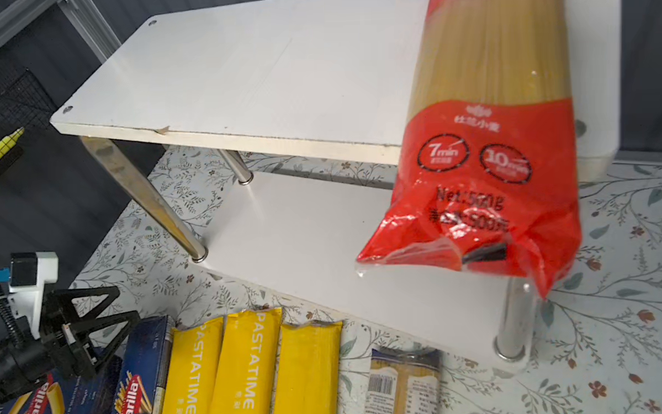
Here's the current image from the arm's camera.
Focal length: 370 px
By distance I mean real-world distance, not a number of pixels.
Euclidean distance point column 226, row 410 to point column 227, row 254: 21.7 cm
depth reading for point column 534, row 124: 16.8 cm
point column 227, row 254 depth: 59.0 cm
farther item, point column 639, row 405 vs point column 226, row 410: point column 226, row 410
point-to-point distance point column 544, row 142–point column 400, row 243: 7.2 cm
point column 525, row 159 depth (from camera): 15.6 cm
lens-to-point column 400, row 243 distance: 15.9 cm
distance from camera to point column 544, row 142: 16.2 cm
